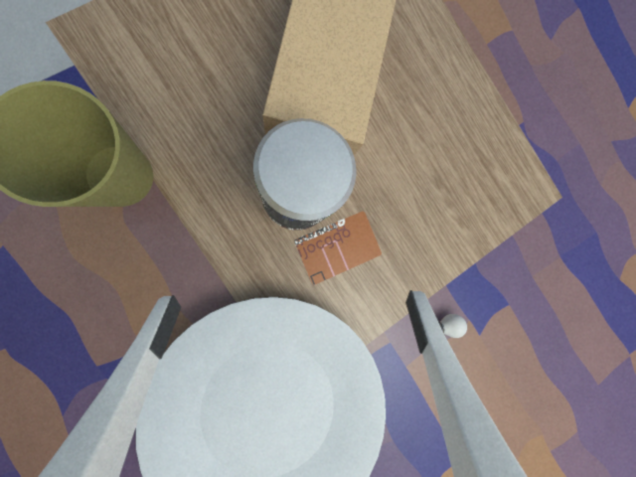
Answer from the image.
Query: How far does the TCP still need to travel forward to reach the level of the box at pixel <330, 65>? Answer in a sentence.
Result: The box at pixel <330, 65> is 212 mm ahead.
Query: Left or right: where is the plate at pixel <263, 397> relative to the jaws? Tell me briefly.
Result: Looks like left.
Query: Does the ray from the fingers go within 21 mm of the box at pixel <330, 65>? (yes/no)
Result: No
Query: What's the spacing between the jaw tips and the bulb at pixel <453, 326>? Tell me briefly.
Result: Around 257 mm to the bulb at pixel <453, 326>.
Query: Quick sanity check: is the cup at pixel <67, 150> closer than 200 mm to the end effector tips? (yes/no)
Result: No
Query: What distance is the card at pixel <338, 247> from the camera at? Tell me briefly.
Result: Close to 309 mm.
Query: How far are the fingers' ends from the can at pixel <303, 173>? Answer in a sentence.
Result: It's 110 mm.
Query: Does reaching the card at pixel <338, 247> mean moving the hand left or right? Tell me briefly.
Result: Hmm, right.
